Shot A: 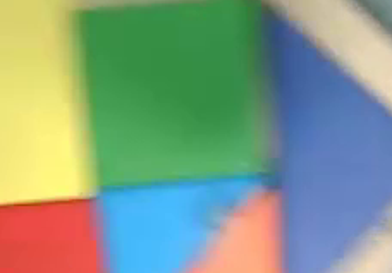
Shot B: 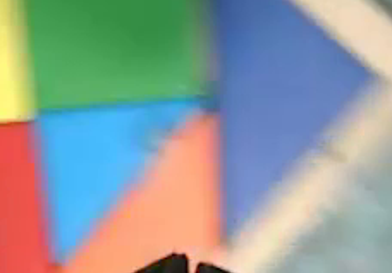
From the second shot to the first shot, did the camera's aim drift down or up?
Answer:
up
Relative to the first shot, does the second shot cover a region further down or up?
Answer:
down
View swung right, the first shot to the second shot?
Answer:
yes
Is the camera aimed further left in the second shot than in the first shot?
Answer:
no
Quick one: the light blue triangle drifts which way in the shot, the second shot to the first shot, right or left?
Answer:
right
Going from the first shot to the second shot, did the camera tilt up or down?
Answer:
down
